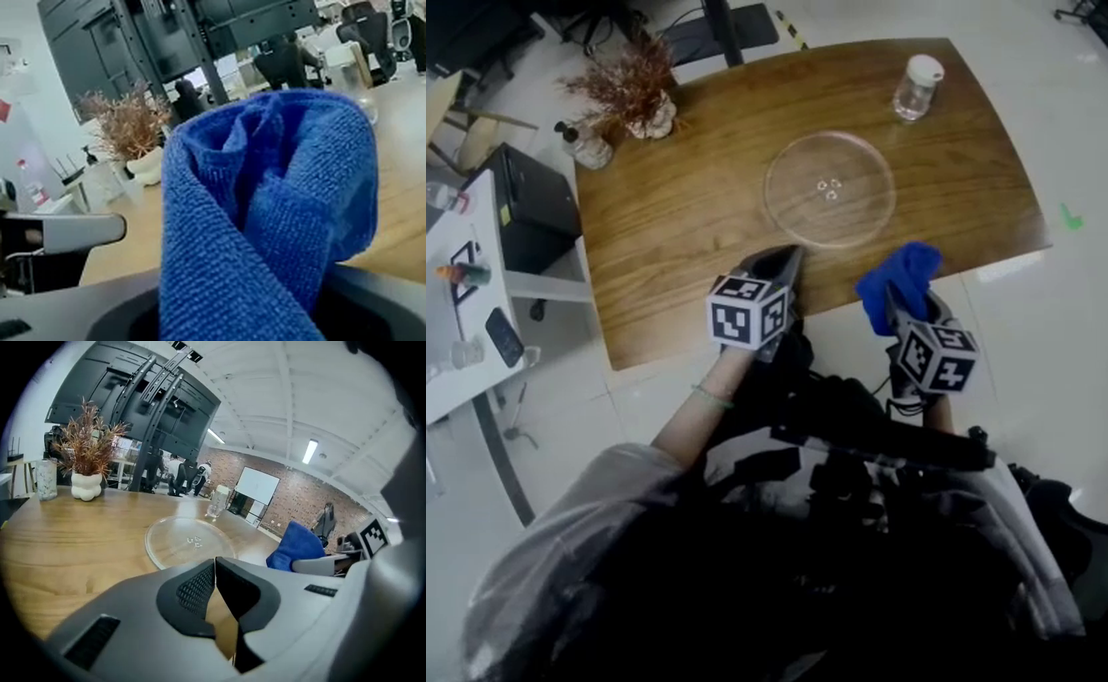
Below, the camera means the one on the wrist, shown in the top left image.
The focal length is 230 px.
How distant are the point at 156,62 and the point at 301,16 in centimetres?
57.2

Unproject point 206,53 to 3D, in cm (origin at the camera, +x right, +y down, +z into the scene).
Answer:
(-3.3, -38.8, 73.5)

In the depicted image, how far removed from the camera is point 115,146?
0.594 metres

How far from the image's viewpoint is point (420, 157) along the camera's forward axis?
0.736 ft

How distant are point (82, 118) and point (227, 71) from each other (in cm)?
173.0

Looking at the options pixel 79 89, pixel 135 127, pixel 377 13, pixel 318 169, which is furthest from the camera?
pixel 377 13

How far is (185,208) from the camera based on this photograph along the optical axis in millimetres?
70

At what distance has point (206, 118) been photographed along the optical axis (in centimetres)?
10.4

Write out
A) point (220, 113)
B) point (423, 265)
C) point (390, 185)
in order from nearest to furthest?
point (220, 113), point (423, 265), point (390, 185)

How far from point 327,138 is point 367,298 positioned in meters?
0.057

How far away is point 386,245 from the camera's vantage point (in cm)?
16.6

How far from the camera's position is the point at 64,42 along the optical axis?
97.8 centimetres

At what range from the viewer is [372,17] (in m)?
1.524

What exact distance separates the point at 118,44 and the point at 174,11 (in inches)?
11.31

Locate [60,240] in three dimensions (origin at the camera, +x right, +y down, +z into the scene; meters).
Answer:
(-0.125, 0.058, 0.182)

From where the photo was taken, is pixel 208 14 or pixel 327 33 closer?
pixel 208 14

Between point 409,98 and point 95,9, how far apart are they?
110.2 cm

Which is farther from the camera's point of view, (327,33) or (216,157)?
(327,33)

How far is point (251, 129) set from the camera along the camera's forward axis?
0.092m

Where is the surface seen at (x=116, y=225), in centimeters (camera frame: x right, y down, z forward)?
(-8.9, 5.0, 21.6)

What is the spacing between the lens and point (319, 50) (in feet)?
6.895

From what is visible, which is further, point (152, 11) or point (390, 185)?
point (152, 11)

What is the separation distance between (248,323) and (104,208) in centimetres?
69.7
